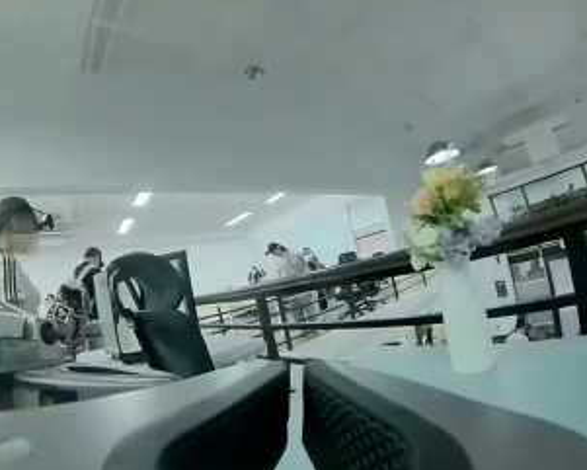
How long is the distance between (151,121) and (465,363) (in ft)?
11.07

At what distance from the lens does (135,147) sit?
2832mm

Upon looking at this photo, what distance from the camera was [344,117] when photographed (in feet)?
13.96

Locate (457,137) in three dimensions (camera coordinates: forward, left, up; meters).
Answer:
(5.310, -3.300, 1.940)

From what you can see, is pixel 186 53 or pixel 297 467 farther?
pixel 186 53

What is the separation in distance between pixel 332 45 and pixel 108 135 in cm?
268.2

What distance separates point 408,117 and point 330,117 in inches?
59.25

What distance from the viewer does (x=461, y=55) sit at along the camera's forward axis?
339.6 centimetres

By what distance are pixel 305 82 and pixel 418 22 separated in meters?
1.59

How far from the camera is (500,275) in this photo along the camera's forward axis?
5.49 meters

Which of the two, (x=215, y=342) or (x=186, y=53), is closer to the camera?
(x=215, y=342)

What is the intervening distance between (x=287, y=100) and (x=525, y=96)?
4470mm

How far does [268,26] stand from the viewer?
2657 mm

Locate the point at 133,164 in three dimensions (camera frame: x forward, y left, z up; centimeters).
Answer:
(283.8, 168.4, 72.6)

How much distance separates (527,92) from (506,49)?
4.962 feet

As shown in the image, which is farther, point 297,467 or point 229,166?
point 229,166

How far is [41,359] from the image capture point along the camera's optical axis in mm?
172

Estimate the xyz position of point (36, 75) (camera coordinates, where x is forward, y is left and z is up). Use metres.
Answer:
(2.169, 2.597, 1.572)

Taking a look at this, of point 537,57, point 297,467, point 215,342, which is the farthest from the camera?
point 537,57

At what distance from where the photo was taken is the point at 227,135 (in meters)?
3.37

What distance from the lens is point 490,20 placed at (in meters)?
2.79

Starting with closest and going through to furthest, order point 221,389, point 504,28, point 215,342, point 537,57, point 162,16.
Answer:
point 221,389
point 215,342
point 162,16
point 504,28
point 537,57

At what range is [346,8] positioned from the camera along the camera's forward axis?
8.477 ft
